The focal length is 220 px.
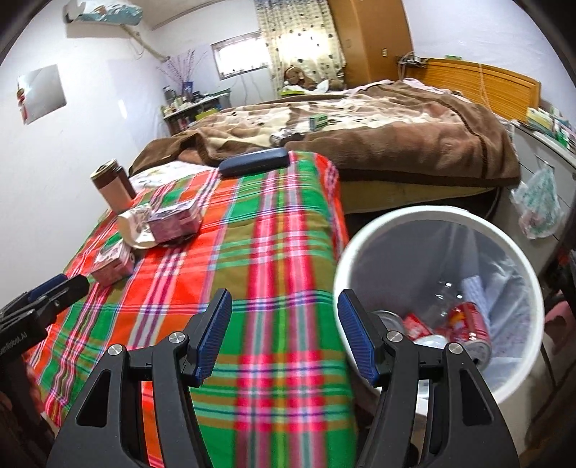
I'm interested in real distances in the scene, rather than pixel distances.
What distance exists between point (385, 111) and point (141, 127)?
78.68 inches

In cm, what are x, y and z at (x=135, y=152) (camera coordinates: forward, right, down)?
(150.9, -126.5, -74.9)

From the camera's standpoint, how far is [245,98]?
2243 millimetres

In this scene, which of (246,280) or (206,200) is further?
(206,200)

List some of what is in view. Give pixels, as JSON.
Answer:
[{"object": "white bin", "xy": [533, 288]}, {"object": "red can", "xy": [468, 324]}]

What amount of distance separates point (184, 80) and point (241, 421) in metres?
2.97

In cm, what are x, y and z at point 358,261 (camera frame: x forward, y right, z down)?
(21.0, 7.5, 2.1)

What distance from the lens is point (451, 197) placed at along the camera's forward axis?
0.63 m

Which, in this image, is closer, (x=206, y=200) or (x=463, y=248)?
(x=463, y=248)

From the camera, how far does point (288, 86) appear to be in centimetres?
206.0

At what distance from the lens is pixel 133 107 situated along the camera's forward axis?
143.2 centimetres

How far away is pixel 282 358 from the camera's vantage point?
0.15 metres

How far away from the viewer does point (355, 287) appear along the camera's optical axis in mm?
205

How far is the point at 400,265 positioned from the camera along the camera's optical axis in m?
0.25

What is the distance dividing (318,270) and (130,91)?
231.1 cm

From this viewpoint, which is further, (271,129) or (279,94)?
(279,94)

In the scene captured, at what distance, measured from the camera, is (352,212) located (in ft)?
2.25

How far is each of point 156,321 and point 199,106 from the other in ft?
8.24
